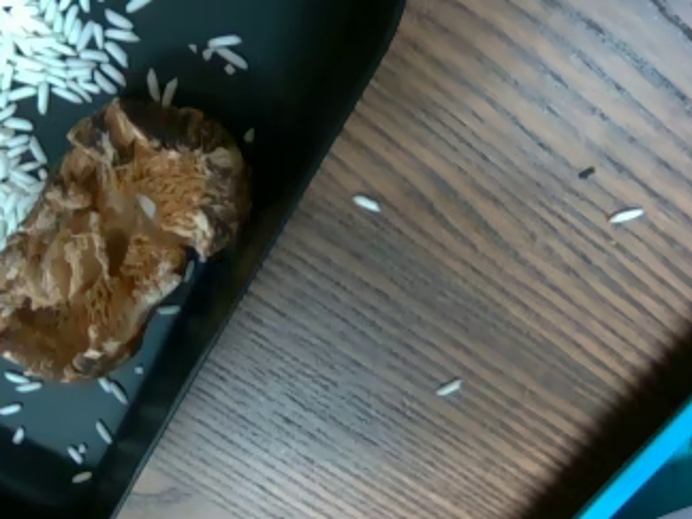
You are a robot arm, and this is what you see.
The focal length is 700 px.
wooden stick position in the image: wooden stick not found
black tray (x, y): (297, 116)
